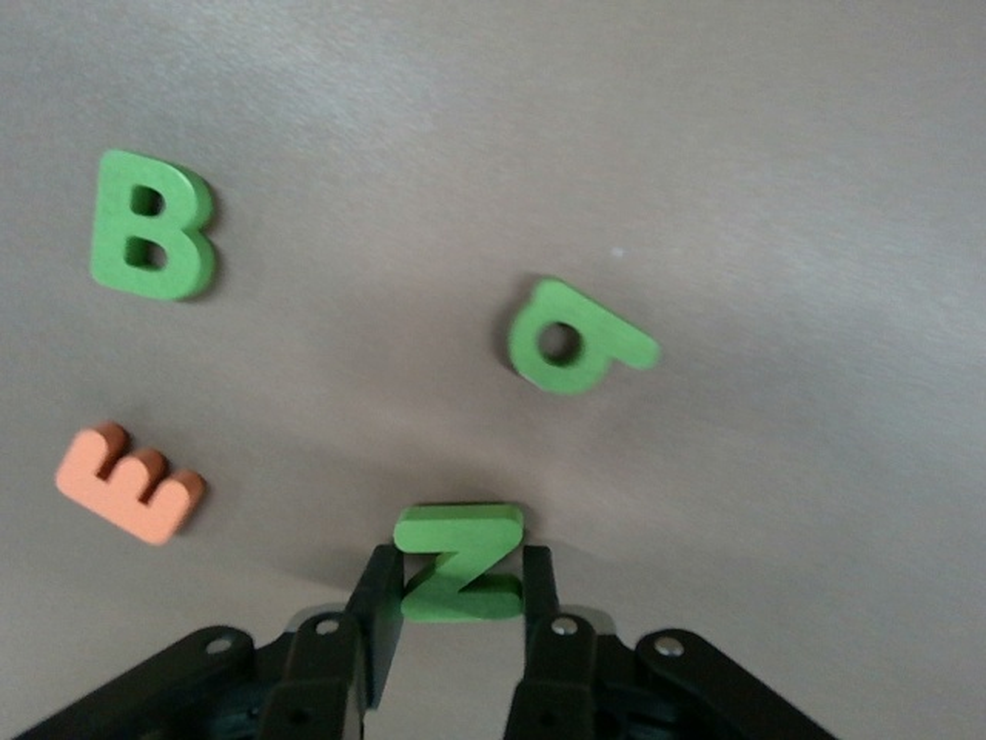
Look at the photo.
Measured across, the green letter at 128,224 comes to 2.2 centimeters.
